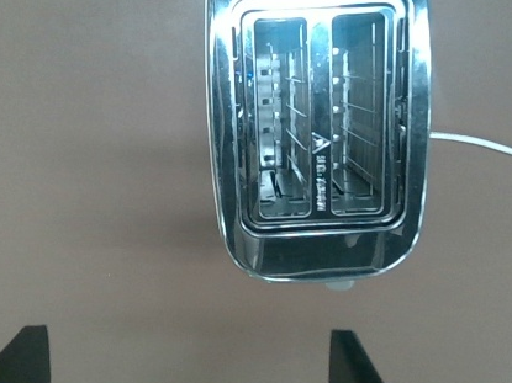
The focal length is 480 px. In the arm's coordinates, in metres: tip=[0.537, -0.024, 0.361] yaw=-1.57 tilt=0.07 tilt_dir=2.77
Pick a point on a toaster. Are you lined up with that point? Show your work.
Toaster: at (321, 105)
Where the gripper would land: (214, 201)
Error right in the image: about 0.077 m
Error up in the image: about 0.070 m
Image right, in the arm's axes = (cos(yaw), sin(yaw)) = (cos(-1.57), sin(-1.57)) = (0.001, -1.000)
Image up, in the arm's axes = (-sin(yaw), cos(yaw)) = (1.000, 0.001)
Move = error right * image right + error up * image up = 0.077 * (0.001, -1.000) + 0.070 * (1.000, 0.001) = (0.070, -0.077) m
Goal = tip + move = (0.537, -0.024) + (0.070, -0.077) = (0.607, -0.101) m
Distance to move = sqrt(0.070^2 + (-0.077)^2) = 0.104 m
Lined up (within 0.02 m)? 0.104 >= 0.02, so no
